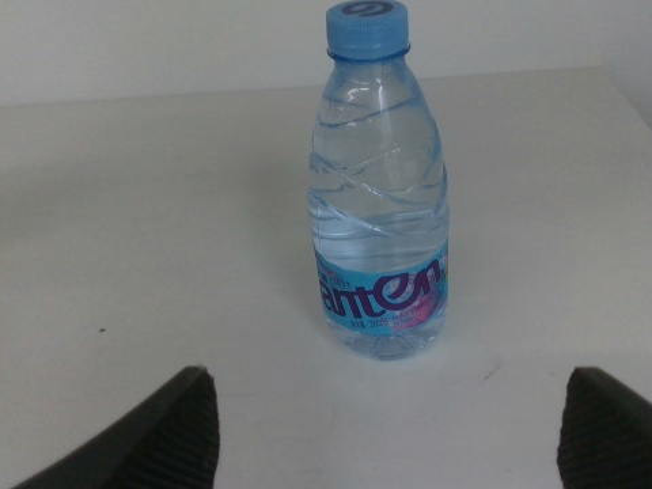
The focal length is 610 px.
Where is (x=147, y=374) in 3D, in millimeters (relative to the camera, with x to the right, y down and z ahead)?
(-94, 68, 330)

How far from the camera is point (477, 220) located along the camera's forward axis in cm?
41.3

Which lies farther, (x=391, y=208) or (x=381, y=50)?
(x=391, y=208)

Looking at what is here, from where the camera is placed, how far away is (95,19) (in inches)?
23.66

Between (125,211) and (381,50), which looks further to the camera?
(125,211)

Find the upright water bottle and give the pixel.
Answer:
[379,204]

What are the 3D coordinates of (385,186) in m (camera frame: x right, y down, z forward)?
(0.025, -0.024, 0.256)

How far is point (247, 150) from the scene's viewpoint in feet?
1.737

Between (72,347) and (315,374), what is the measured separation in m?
0.140

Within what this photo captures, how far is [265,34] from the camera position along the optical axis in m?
0.600

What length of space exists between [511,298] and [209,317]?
174 mm

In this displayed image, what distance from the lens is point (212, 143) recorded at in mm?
547

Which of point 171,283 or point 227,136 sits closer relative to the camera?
point 171,283

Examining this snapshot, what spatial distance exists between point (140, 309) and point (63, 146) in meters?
0.262

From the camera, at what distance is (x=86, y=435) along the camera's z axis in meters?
0.302

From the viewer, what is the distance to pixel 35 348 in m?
0.354

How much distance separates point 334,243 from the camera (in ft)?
0.905

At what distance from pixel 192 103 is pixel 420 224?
41.7cm
